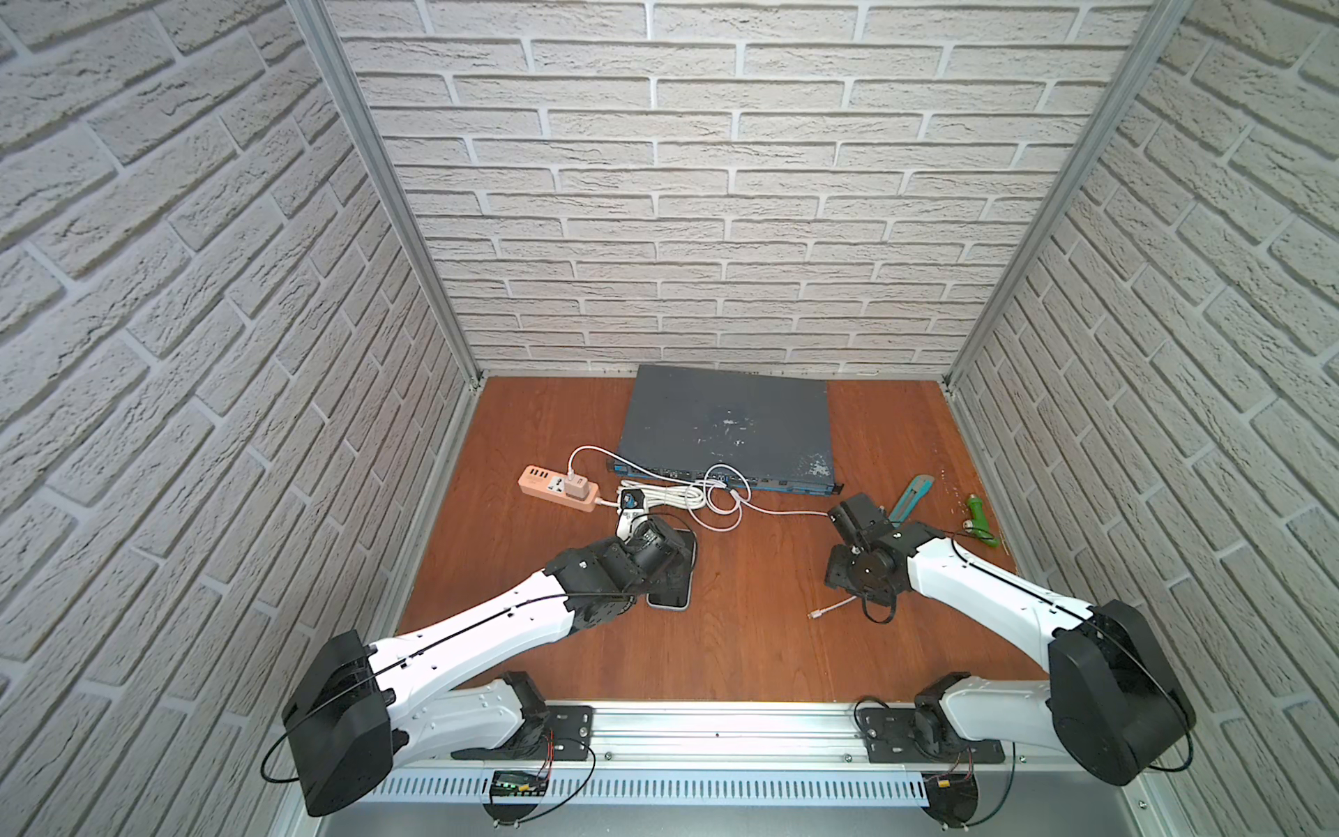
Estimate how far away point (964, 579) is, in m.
0.545
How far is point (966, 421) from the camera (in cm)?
122.1
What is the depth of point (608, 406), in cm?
117.5
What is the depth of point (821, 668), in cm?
82.2
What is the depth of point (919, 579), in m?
0.600
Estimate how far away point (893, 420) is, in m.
1.154
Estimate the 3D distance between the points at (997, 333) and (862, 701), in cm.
82.6
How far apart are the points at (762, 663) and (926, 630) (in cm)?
29.0
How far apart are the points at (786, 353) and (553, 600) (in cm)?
86.8
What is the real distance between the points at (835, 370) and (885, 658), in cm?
68.1
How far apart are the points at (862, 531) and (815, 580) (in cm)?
25.0
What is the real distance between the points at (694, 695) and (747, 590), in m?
0.193
